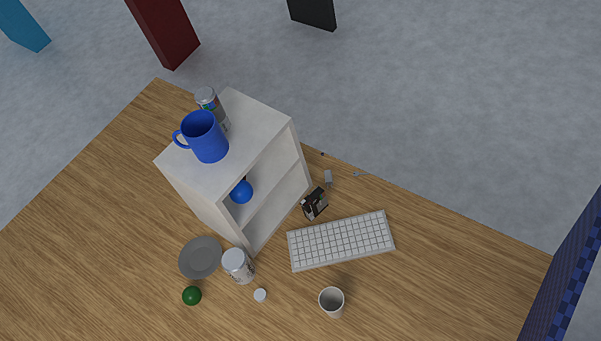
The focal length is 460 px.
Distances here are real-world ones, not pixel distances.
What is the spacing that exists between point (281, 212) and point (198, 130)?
396 millimetres

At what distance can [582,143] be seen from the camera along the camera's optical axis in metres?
2.07

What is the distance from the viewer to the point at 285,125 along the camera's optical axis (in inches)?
46.89

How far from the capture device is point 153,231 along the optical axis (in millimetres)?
1496

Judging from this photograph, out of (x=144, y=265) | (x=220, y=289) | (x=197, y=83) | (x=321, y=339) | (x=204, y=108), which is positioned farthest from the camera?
(x=197, y=83)

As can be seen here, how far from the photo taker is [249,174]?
1.32 m

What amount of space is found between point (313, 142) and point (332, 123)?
0.15 metres

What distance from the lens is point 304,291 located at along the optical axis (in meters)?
1.29

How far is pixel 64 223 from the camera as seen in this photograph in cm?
158.3

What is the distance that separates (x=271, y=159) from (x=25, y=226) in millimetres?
950

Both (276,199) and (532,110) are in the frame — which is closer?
(276,199)

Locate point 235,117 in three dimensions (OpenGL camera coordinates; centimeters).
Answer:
(-17.5, 14.3, -123.6)

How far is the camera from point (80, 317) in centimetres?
137.7

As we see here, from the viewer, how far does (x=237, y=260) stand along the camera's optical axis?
125.9 centimetres

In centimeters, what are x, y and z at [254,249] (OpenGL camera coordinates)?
(-13.7, -23.6, -137.1)

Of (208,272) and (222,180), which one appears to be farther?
(208,272)

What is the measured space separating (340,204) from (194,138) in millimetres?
535

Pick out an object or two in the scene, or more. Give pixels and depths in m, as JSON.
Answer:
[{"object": "cup", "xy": [332, 302], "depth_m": 1.252}, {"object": "can", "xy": [238, 265], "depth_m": 1.250}, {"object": "mug", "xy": [205, 144], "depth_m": 1.101}, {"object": "box", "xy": [314, 203], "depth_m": 1.355}]
